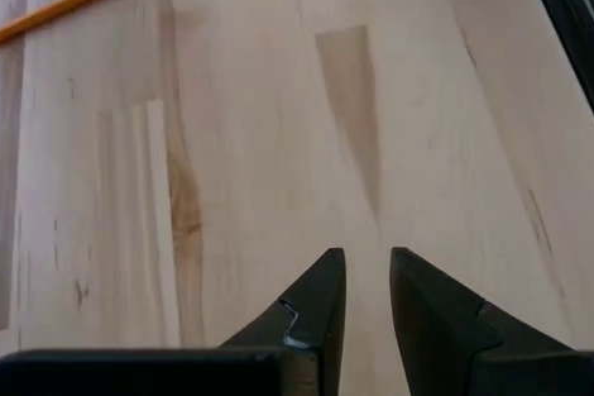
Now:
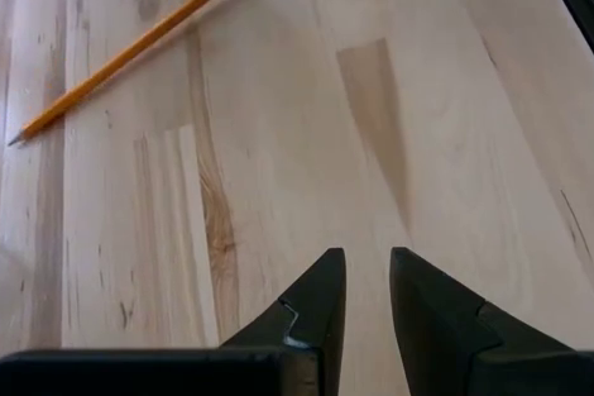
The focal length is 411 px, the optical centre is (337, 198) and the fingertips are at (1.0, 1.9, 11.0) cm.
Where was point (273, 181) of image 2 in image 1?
[243, 162]
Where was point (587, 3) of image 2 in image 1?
[567, 13]
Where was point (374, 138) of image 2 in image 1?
[349, 127]
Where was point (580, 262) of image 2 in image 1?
[542, 261]
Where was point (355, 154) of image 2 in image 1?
[328, 141]
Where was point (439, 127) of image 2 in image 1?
[414, 119]
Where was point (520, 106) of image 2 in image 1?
[495, 105]
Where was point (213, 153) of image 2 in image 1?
[182, 130]
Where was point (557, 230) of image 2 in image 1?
[523, 229]
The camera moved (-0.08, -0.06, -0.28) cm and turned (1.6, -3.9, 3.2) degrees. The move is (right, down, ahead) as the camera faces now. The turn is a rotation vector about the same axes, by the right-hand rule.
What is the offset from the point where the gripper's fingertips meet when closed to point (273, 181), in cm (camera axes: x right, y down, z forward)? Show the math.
Match in image 1: (243, 162)
Lens distortion: small
Without the rotation = (243, 162) rotated by (-1.6, 3.9, -3.2) degrees = (271, 178)
Disparity in y = 178 - 181 = -3 px, too small to triangulate
Depth ≈ 23.5 cm
Right of the camera = (x - centre x) * depth / focal length = (273 - 337) * 23.5 / 411 = -3.7 cm
Down from the camera = (y - centre y) * depth / focal length = (181 - 198) * 23.5 / 411 = -1.0 cm
Offset = (right, down, depth) - fingertips = (-3.7, -1.0, 23.5) - (1.0, 1.9, 11.0) = (-4.7, -2.9, 12.5) cm
Between the fingers? no
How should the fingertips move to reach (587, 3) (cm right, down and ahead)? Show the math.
Match in image 1: (567, 13)
Lens distortion: small
Without the rotation = (567, 13) rotated by (-1.6, 3.9, -3.2) degrees = (591, 6)
Disparity in x = 591 - 587 = 4 px, too small to triangulate
Depth ≈ 23.7 cm
Right of the camera ≈ 14.6 cm
Down from the camera ≈ -11.4 cm
Offset = (right, down, depth) - fingertips = (14.6, -11.4, 23.7) - (1.0, 1.9, 11.0) = (13.6, -13.3, 12.7) cm
Between the fingers? no
